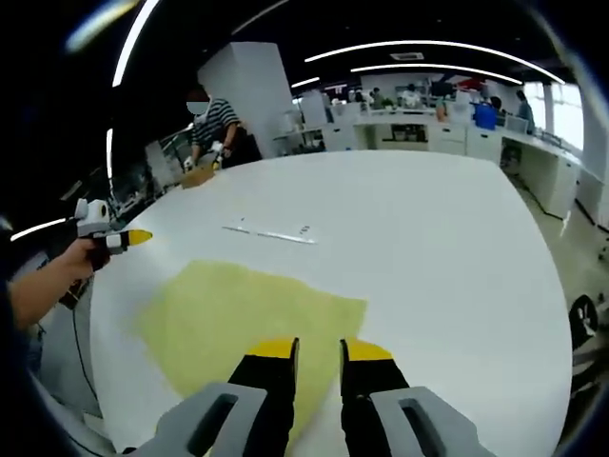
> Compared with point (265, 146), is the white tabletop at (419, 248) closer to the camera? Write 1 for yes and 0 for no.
1
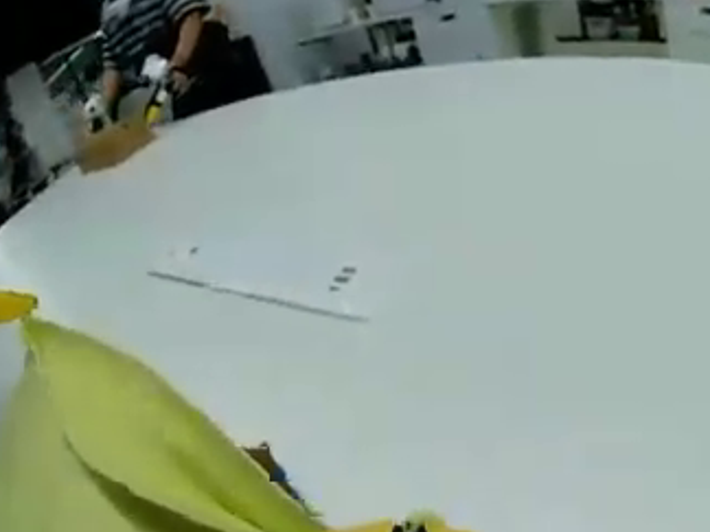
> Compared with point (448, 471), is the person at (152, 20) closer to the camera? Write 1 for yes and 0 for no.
0
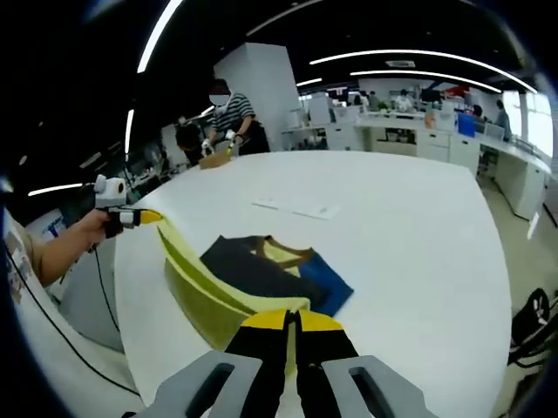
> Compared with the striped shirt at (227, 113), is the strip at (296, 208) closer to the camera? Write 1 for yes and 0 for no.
1
